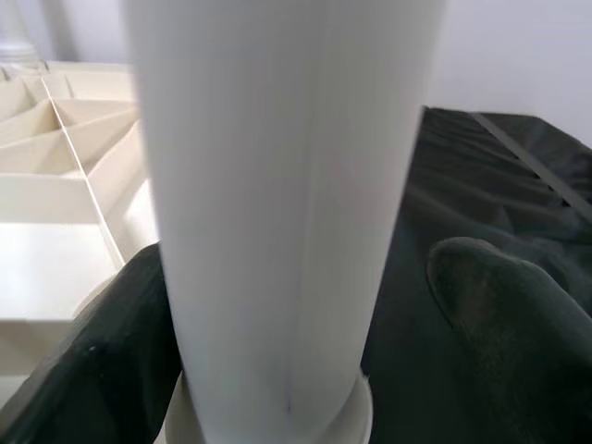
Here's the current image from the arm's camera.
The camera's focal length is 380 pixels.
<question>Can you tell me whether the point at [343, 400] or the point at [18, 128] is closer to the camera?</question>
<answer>The point at [343, 400].</answer>
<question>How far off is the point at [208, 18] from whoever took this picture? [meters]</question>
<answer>0.049 m.</answer>
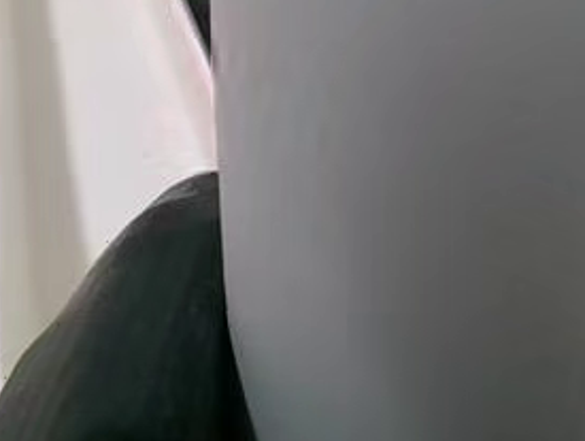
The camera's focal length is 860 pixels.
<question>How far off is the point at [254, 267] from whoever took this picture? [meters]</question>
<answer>0.061 m.</answer>
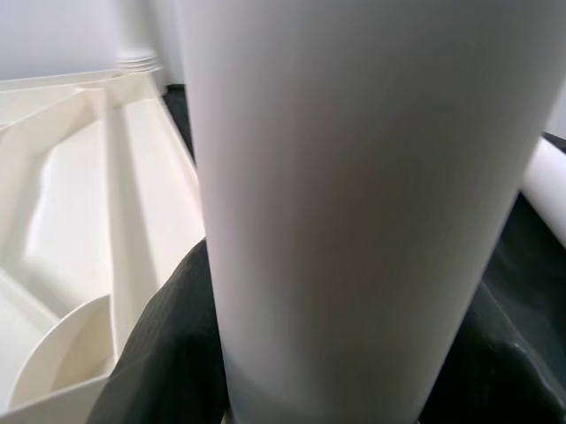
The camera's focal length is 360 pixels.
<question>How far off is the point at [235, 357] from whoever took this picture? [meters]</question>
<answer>0.061 m.</answer>
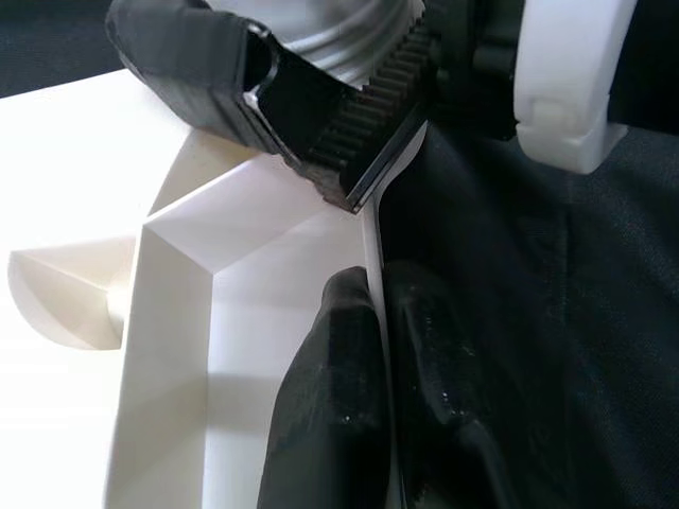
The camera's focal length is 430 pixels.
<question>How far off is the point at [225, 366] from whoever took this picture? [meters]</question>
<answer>0.131 m.</answer>
